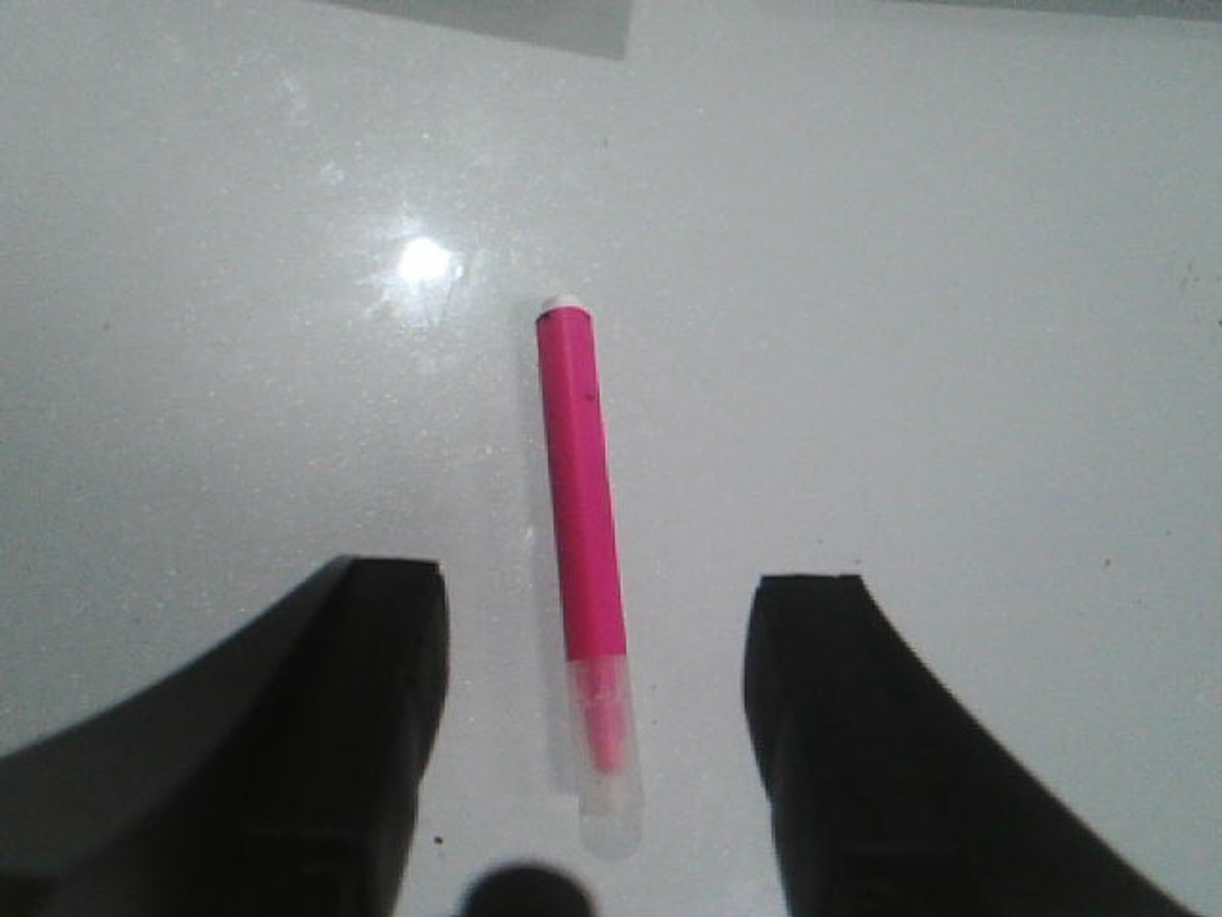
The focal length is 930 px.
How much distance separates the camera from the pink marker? The pink marker sits 229 mm from the camera.
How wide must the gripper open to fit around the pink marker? Width-wise, the pink marker comes in at 14 mm.
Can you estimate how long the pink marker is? The span of the pink marker along its longest direction is 142 mm.
